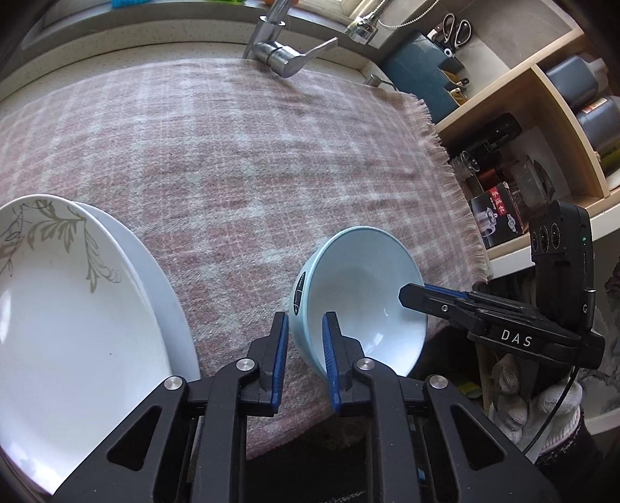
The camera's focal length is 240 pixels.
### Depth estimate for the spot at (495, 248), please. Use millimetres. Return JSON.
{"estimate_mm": 373}

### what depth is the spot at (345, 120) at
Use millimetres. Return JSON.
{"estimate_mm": 291}

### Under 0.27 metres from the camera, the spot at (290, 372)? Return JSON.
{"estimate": true}

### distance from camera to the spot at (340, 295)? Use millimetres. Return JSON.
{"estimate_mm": 167}

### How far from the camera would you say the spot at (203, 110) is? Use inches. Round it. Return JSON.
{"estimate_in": 7}

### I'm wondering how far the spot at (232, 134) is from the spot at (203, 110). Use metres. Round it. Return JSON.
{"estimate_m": 0.05}

